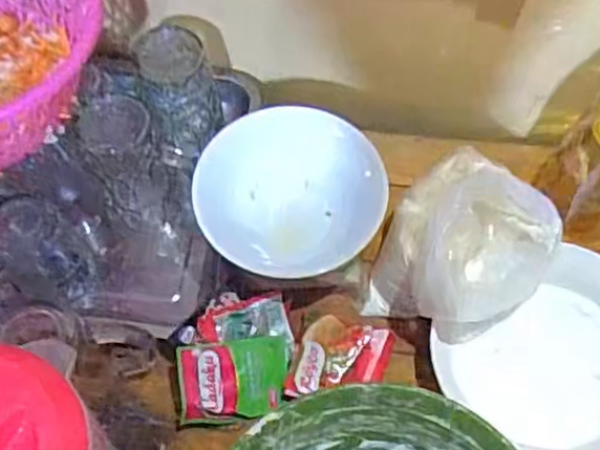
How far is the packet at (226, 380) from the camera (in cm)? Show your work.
Endpoints: (175, 367), (289, 367)
Physical size ≈ 9.5 cm
Size in the image = 289 − 175 = 114 px
Focal length ≈ 690 px
Distance from the camera = focal length × physical size / size in the image = 690 × 9.5 / 114 = 57.5 cm
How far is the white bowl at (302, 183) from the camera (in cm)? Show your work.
Endpoints: (190, 192), (389, 192)
Physical size ≈ 16.7 cm
Size in the image = 389 − 190 = 199 px
Distance from the camera = focal length × physical size / size in the image = 690 × 16.7 / 199 = 57.9 cm
